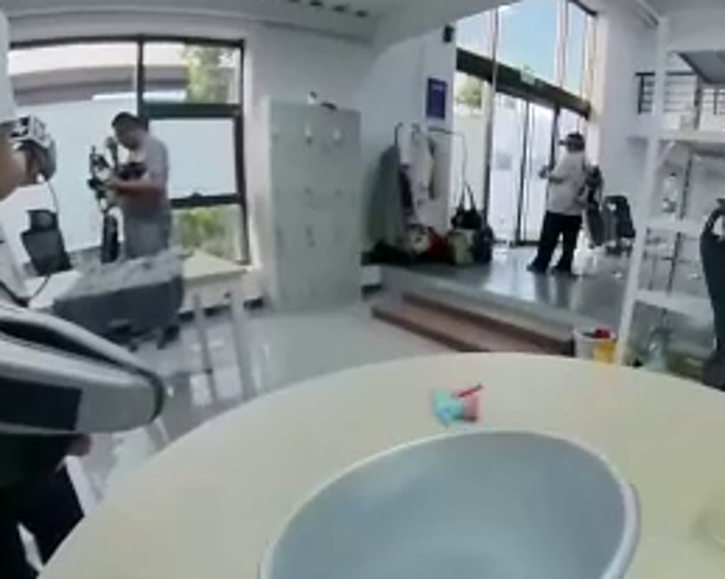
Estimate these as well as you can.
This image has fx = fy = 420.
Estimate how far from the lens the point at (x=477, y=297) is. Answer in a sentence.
Its depth is about 3.5 metres.
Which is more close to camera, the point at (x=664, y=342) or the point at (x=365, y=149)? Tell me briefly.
the point at (x=664, y=342)
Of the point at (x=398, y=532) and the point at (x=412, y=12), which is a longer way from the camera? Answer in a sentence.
The point at (x=412, y=12) sits farther back.
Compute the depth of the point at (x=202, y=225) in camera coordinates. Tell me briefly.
Estimated at 4.3 metres.
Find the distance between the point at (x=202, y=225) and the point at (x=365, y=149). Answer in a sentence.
The distance is about 1.8 metres.
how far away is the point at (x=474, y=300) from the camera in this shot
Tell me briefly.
About 3.5 metres from the camera.
